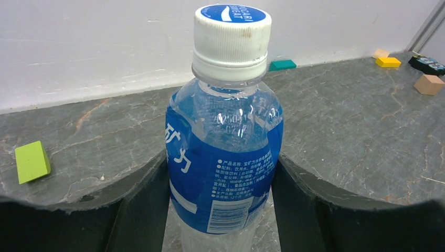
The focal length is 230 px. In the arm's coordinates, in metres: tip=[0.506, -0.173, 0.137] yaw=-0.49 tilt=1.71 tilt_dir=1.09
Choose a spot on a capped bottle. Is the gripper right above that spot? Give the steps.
Capped bottle: pixel (222, 158)
Going straight down, the gripper lands at: (222, 155)
Offset right in the picture ≈ -0.003 m
Offset up in the picture ≈ -0.037 m
Picture right, in the arm's axes = (cos(yaw), sin(yaw)) = (cos(-0.49), sin(-0.49)) = (0.882, -0.471)
Picture up, in the arm's axes = (-sin(yaw), cos(yaw)) = (0.471, 0.882)
Move = offset right × picture right + offset up × picture up = -0.003 × (0.882, -0.471) + (-0.037) × (0.471, 0.882) = (-0.020, -0.031) m
New position = tip + move = (0.506, -0.173) + (-0.020, -0.031) = (0.486, -0.204) m
Distance to move = √((-0.020)² + (-0.031)²) = 0.037 m
Lined up (within 0.02 m)? 0.037 ≥ 0.02, so no
